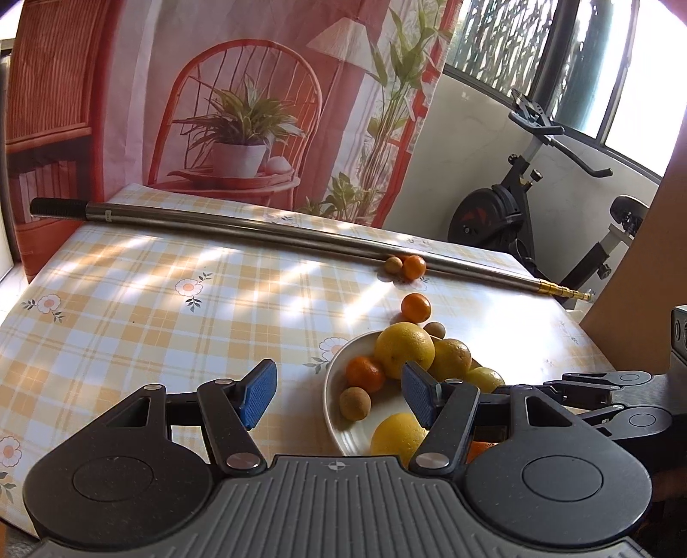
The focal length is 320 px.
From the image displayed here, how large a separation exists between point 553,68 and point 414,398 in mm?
2068

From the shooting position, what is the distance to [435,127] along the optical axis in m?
1.355

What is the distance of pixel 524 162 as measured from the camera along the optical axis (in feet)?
3.628

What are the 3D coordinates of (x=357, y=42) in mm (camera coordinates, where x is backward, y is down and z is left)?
(-633, -630, -51)

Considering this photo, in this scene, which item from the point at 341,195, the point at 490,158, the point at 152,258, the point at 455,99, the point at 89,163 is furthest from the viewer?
the point at 490,158

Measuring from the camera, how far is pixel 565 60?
1.091 metres

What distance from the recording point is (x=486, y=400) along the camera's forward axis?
8.8 centimetres

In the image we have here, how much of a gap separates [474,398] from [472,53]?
181.6cm

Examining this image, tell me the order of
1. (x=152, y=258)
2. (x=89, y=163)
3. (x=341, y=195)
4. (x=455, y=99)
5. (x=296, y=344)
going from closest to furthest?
(x=296, y=344), (x=152, y=258), (x=89, y=163), (x=341, y=195), (x=455, y=99)

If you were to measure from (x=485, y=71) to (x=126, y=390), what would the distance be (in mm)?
1902

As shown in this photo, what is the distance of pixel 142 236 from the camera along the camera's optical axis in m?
0.368

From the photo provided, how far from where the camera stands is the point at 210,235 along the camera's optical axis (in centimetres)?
41.3

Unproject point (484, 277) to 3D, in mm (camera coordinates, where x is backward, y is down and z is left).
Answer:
(-536, -24, -267)

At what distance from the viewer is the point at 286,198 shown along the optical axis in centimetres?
83.8

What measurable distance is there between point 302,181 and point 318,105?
0.730 feet

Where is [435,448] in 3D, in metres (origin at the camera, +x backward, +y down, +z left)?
(-0.066, 0.037, -0.023)

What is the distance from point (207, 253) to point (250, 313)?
122mm

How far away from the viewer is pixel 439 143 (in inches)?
55.23

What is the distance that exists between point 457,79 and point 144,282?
5.238ft

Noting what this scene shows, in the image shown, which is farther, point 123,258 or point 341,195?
point 341,195

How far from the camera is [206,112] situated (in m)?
0.536

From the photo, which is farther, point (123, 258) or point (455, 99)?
point (455, 99)

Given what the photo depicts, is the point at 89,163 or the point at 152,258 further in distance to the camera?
the point at 89,163
